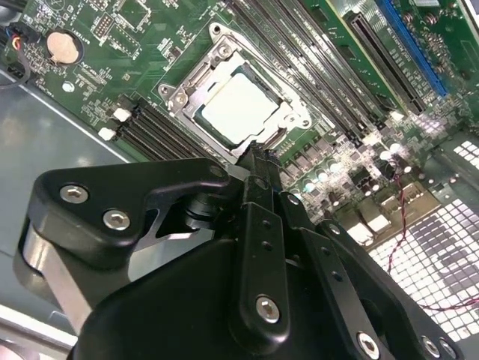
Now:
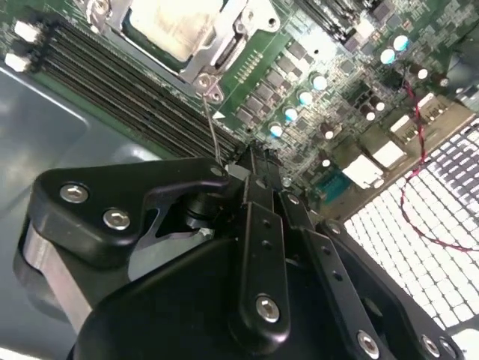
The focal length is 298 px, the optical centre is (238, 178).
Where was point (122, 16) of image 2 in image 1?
[196, 109]
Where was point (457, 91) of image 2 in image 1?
[430, 181]
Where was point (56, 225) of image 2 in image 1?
on the gripper
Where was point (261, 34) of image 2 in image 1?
[296, 129]
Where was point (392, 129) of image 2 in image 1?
[382, 203]
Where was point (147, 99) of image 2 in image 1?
hidden
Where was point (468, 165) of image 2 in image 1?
[434, 243]
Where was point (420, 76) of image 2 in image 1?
[405, 171]
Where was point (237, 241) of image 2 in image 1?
on the gripper
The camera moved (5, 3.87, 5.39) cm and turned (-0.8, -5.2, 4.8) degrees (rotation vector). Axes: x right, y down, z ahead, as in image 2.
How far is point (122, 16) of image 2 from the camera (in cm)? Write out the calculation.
Same point in image 1: (196, 109)
Lens distortion: small
Corrected for the turn = (196, 109) rotated by (0.8, 5.2, -4.8) degrees = (217, 108)
Disparity in x = 217 − 122 = 95 px
Pixels from centre = 217 − 238 = -21 px
Depth = (focal length × move right − pixels from centre × move ahead) ÷ disparity = (298 × 5 − (-21) × 5.39) ÷ 95 = (1490 − (-113.19)) ÷ 95 = 1603.19 ÷ 95 = 16.9 cm
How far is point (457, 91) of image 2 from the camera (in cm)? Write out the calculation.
Same point in image 1: (430, 181)
Lens distortion: small
Corrected for the turn = (430, 181) rotated by (0.8, 5.2, -4.8) degrees = (470, 159)
Disparity in y = 159 − 91 = 68 px
Pixels from centre = 159 − 178 = -19 px
Depth = (focal length × move down − pixels from centre × move ahead) ÷ disparity = (298 × 3.87 − (-19) × 5.39) ÷ 68 = (1153.26 − (-102.41)) ÷ 68 = 1255.67 ÷ 68 = 18.5 cm
